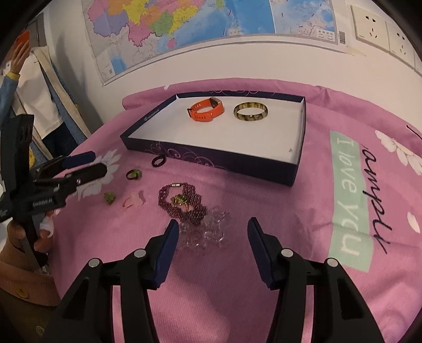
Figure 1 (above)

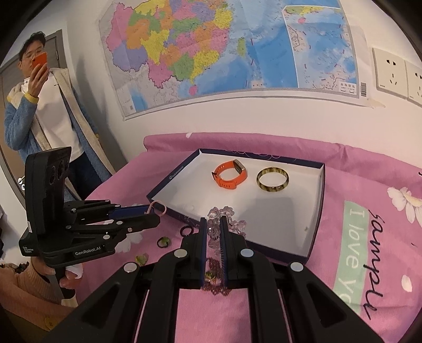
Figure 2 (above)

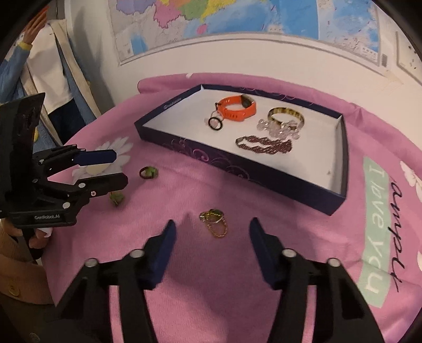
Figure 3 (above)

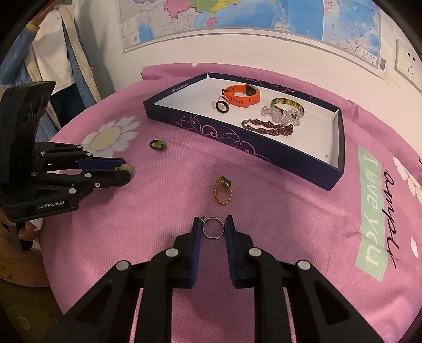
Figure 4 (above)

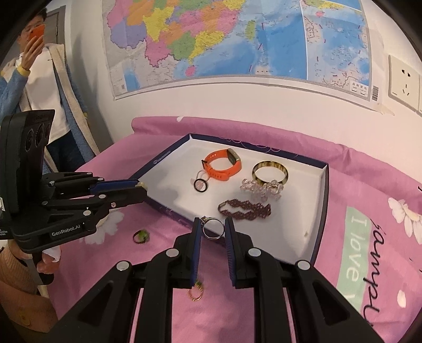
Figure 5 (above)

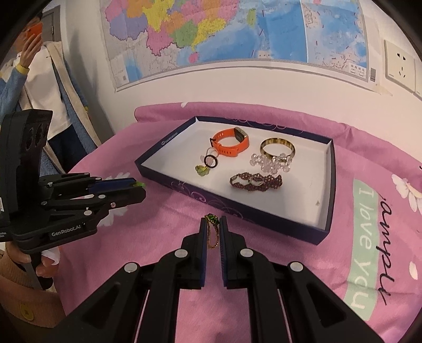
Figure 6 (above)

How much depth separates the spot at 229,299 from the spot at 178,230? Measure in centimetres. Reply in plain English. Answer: by 6.4 cm
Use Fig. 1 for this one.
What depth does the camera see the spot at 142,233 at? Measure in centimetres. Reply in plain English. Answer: Somewhere near 15.3 cm.
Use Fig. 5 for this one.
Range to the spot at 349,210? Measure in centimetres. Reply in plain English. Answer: The depth is 17.6 cm.
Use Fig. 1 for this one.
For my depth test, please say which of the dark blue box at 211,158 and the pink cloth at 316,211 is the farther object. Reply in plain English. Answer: The dark blue box, it's more distant.
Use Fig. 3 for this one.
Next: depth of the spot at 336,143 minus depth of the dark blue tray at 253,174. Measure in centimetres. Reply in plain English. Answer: Roughly 3.1 cm farther from the camera.
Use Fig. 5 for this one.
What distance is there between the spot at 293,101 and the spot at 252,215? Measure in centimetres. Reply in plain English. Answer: Looks like 23.7 cm.
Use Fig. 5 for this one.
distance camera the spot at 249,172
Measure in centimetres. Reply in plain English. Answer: Its depth is about 27.0 cm.
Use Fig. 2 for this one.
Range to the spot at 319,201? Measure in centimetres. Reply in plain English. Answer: Roughly 21.5 cm.
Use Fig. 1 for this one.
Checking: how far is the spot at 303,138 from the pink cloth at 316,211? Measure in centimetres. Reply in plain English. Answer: About 8.2 cm apart.
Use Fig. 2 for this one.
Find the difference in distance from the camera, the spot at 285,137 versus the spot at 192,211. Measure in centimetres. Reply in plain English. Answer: About 4.8 cm further away.
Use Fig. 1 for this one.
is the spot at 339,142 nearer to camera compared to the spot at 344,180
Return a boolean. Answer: False
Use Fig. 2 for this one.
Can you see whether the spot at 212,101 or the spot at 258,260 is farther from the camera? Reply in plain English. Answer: That would be the spot at 212,101.
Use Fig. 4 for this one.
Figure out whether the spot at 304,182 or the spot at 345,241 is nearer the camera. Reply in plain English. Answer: That's the spot at 345,241.
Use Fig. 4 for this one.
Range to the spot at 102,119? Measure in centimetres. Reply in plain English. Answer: The camera is 28.4 cm from the spot at 102,119.
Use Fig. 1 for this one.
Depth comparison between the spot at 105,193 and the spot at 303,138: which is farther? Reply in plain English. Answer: My answer is the spot at 105,193.
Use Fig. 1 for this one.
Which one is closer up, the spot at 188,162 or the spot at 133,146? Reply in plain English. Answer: The spot at 188,162 is closer to the camera.
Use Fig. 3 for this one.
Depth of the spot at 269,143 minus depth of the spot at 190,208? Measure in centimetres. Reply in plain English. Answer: My estimate is 4.2 cm.
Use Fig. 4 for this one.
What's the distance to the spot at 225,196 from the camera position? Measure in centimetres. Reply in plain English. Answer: It's about 14.5 cm away.
